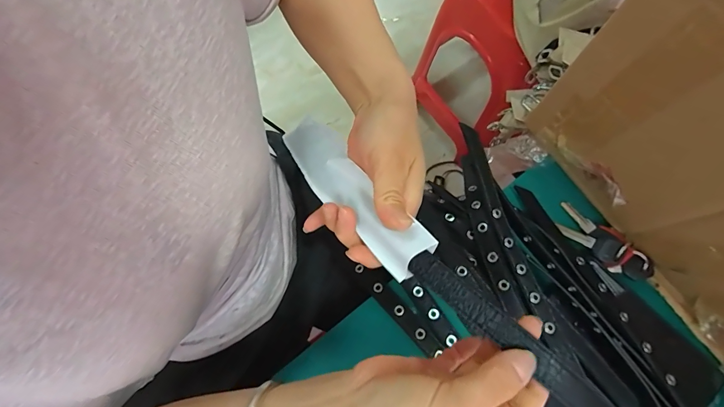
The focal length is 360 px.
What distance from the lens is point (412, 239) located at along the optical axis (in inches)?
9.47

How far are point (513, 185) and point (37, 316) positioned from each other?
0.410 metres

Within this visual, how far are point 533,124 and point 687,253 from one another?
19.0 centimetres

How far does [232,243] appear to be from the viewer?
28.2 centimetres

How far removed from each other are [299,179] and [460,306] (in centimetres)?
28.6

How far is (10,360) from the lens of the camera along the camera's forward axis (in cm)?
17.7

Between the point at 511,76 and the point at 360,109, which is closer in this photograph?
the point at 360,109

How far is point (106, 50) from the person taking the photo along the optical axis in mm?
178

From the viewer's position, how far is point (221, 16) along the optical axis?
0.244 metres

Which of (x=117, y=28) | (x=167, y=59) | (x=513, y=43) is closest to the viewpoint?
(x=117, y=28)

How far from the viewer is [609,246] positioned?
0.371m

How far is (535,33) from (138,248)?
689mm

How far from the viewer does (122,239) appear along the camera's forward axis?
0.702 ft

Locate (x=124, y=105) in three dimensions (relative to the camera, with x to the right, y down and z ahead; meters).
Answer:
(-0.125, -0.052, 0.191)

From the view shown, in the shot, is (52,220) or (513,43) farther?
(513,43)

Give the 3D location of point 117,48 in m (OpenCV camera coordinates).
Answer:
(-0.123, -0.078, 0.182)

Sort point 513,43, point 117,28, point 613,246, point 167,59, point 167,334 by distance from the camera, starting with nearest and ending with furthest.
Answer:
1. point 117,28
2. point 167,59
3. point 167,334
4. point 613,246
5. point 513,43

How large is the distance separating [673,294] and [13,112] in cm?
53.1

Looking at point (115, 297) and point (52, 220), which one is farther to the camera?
point (115, 297)

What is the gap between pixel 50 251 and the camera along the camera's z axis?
181mm

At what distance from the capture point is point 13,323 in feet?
0.572

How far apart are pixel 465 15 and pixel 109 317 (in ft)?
2.828

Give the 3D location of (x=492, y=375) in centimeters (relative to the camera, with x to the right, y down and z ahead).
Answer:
(7.3, 9.7, 20.3)
